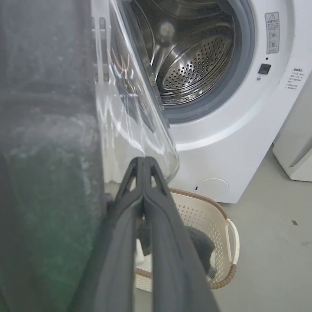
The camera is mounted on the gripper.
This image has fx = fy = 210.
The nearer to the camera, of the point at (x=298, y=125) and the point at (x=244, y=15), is the point at (x=244, y=15).
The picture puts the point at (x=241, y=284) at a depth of 0.58 m.
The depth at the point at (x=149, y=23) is 0.73 m.
